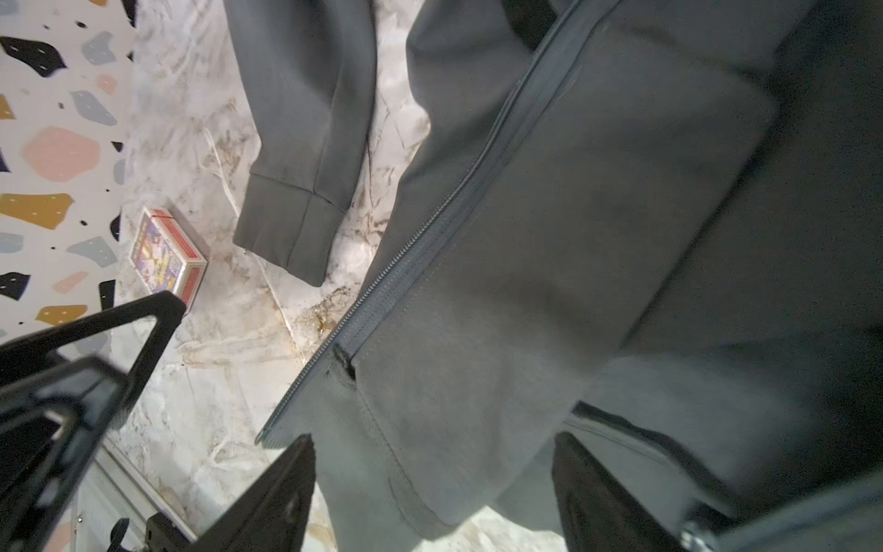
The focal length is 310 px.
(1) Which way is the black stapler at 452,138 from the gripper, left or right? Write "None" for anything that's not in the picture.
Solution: None
(2) Find any hem and give the pixel. Write "None" for anything that's not in the picture.
Solution: 306,411
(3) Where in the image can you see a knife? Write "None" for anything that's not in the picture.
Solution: None
